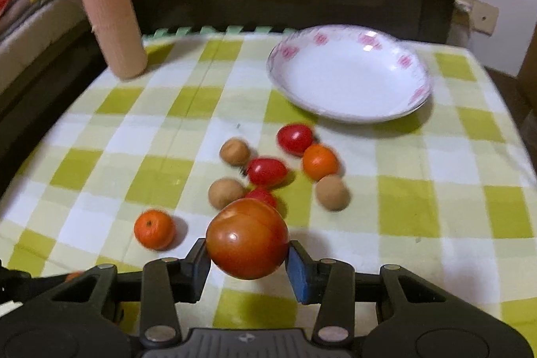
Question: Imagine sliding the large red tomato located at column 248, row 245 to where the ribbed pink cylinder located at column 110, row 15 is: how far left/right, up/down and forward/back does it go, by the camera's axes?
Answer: 17.0 cm to the left, 23.2 cm up, 17.2 cm forward

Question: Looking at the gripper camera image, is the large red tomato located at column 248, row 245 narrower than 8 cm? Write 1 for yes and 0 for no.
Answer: 1

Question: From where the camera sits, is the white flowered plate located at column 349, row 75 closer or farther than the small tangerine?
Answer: farther

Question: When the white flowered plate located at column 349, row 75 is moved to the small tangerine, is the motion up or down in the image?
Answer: down

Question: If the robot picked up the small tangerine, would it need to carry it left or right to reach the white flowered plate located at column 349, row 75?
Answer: right

